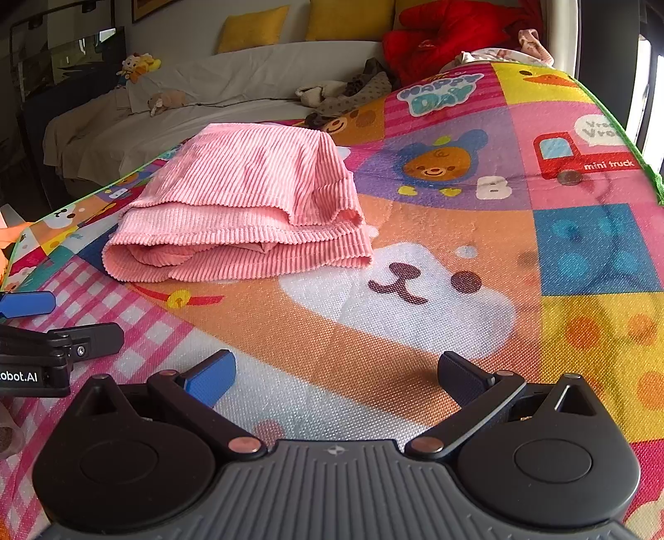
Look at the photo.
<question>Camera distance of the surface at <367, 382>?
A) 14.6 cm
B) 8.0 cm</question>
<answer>A) 14.6 cm</answer>
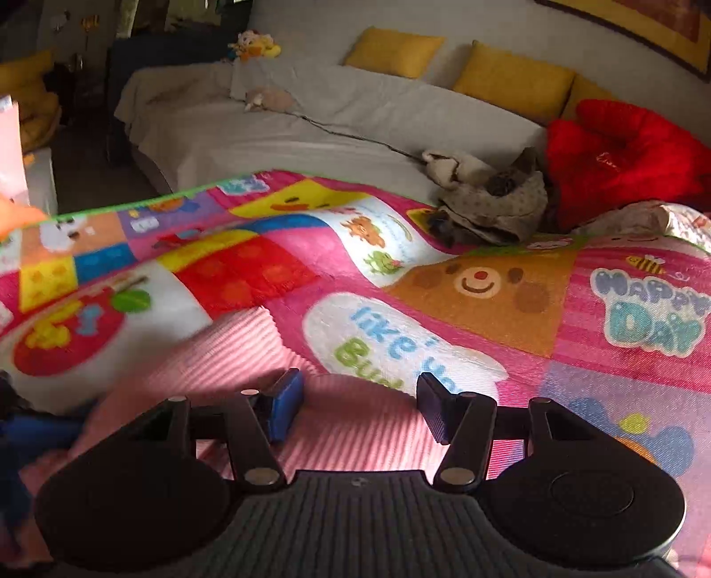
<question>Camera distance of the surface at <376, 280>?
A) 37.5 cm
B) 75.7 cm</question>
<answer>A) 37.5 cm</answer>
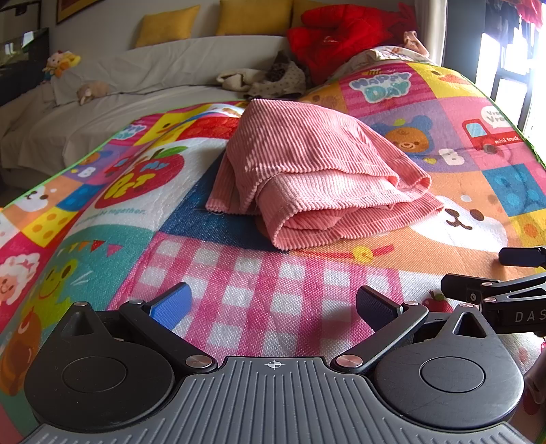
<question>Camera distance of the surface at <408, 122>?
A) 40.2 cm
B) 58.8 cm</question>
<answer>A) 40.2 cm</answer>
